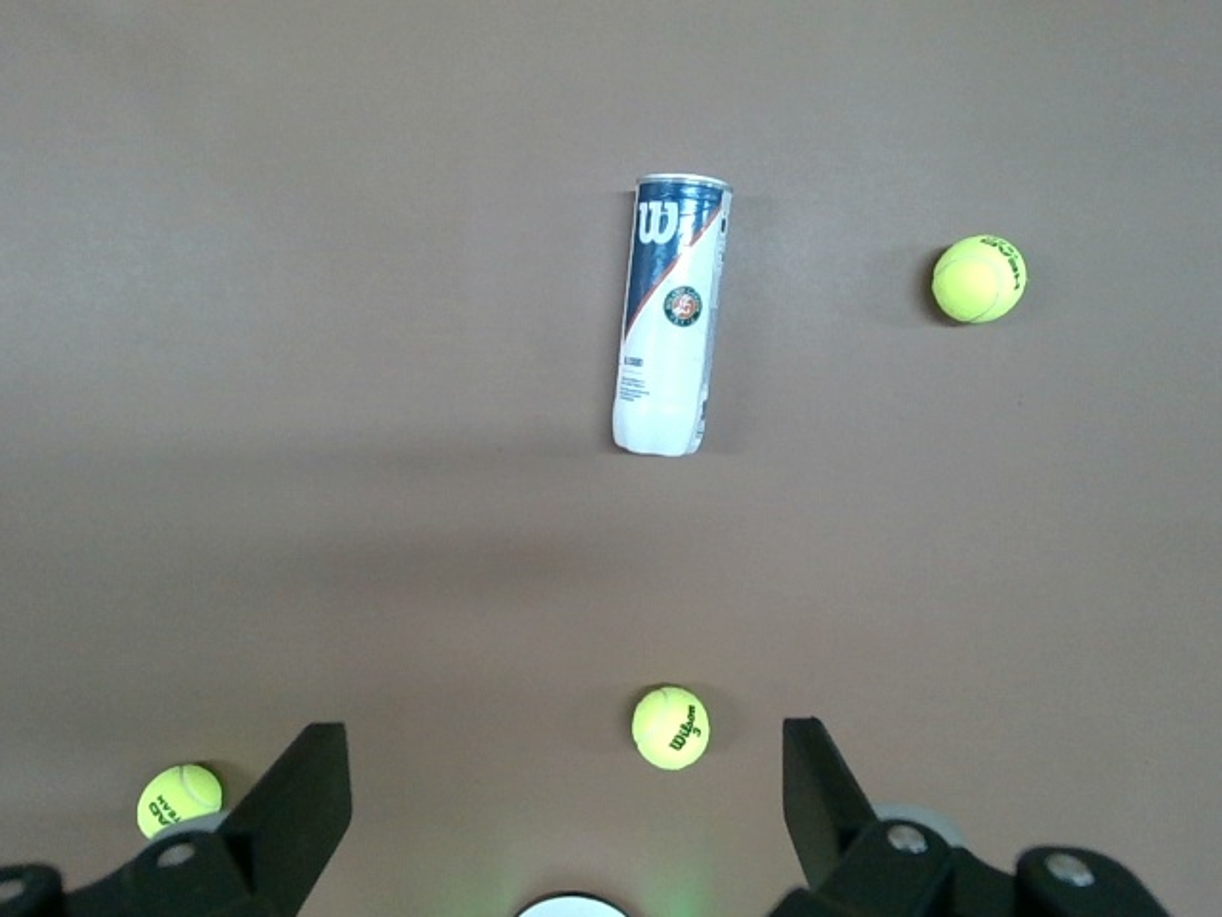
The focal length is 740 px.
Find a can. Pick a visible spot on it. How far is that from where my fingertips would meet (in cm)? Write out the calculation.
Where the fingertips would meet: at (566, 730), depth ≈ 16.4 cm
Can: at (680, 218), depth ≈ 54.2 cm
Ahead = object depth − fingertip depth = 54.2 − 16.4 = 37.8 cm
Right of the fingertips ≈ 5.9 cm
Down from the fingertips ≈ -23.8 cm
Distance = √(ahead² + right² + down²) = √(37.8² + 5.9² + (-23.8)²) = 45.1 cm
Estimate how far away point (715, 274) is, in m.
0.561
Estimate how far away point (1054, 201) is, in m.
0.597
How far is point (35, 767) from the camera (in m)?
0.714
